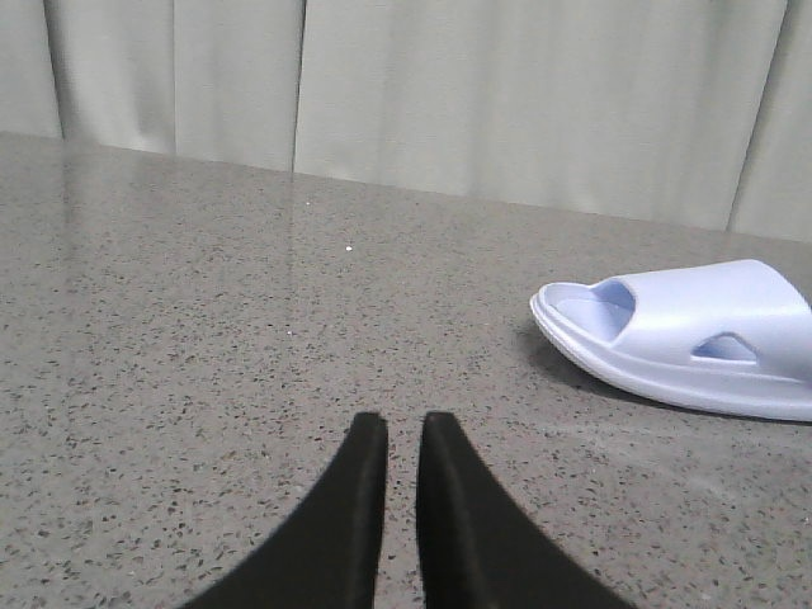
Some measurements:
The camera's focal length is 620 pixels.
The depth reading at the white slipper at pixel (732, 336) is 299 mm.
